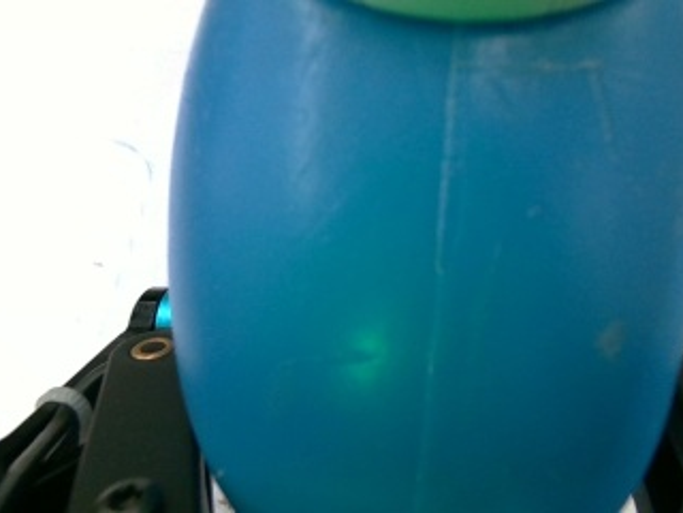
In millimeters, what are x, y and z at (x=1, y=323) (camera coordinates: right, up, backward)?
(-158, -31, -219)

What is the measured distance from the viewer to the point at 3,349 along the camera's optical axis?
0.214 m

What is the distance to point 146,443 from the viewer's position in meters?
0.064

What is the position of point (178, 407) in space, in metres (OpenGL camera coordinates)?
(-0.025, -0.023, -0.071)

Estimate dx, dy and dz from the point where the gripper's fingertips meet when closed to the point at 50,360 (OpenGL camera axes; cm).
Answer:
(-14.3, -3.9, -9.7)

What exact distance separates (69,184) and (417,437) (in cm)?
25.7

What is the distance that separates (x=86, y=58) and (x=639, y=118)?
0.328 meters

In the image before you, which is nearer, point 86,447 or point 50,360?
point 86,447

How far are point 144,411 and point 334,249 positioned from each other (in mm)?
39

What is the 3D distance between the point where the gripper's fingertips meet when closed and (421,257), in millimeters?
59

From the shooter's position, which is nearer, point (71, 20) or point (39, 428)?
point (39, 428)

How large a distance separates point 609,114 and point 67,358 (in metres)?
0.228

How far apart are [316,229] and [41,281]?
0.223 meters

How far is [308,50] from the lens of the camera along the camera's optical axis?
2.21 inches

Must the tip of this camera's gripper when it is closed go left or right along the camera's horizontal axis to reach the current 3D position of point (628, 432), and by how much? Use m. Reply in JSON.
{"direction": "right", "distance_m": 0.024}

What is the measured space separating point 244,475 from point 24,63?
33.4 cm

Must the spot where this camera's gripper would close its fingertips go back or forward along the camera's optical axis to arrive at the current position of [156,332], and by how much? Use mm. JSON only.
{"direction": "back", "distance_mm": 25}

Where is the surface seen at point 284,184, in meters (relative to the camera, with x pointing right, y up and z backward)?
(-0.007, 0.009, -0.057)

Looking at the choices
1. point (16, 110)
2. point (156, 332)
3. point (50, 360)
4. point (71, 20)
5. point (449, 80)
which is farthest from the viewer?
point (71, 20)

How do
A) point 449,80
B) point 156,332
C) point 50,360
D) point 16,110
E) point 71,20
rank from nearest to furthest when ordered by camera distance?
point 449,80
point 156,332
point 50,360
point 16,110
point 71,20

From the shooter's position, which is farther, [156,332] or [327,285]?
[156,332]

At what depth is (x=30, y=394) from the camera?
0.668 ft

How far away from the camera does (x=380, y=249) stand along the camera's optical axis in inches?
2.18

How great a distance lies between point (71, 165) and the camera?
0.846ft

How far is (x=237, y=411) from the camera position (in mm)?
63

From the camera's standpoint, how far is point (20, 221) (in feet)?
0.799

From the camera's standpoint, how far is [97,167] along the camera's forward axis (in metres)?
0.256
